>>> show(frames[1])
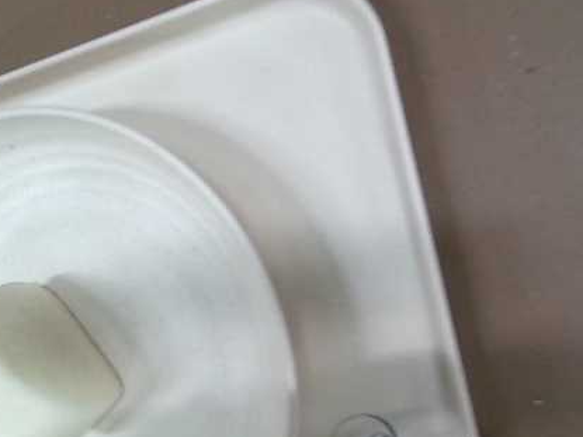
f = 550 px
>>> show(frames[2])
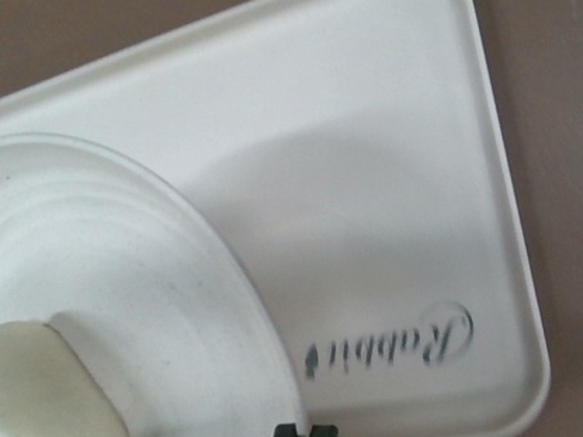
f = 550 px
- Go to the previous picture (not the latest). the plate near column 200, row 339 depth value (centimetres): 21
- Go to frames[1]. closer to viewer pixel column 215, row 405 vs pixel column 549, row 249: pixel column 549, row 249
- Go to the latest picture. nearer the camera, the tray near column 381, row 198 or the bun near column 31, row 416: bun
